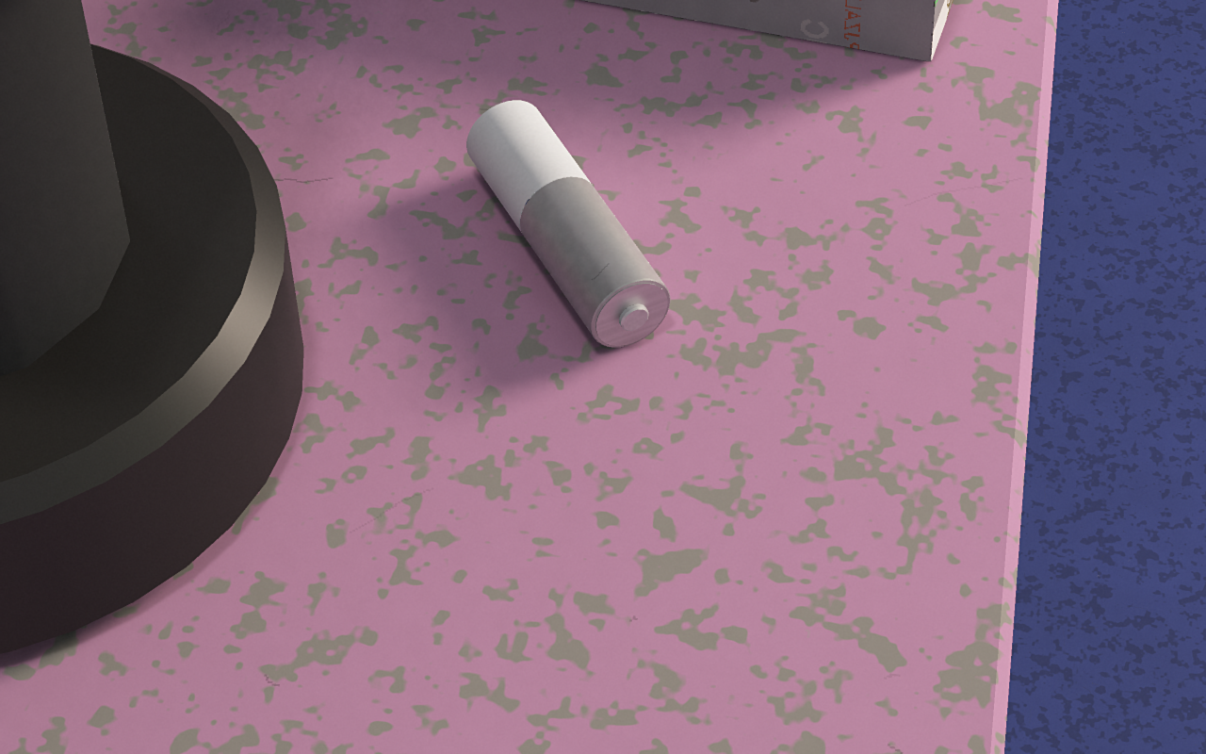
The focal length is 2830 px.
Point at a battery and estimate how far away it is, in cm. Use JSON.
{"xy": [568, 224], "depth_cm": 46.2}
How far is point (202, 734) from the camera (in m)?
0.41
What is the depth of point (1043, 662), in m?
1.49
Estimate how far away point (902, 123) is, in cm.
49.8
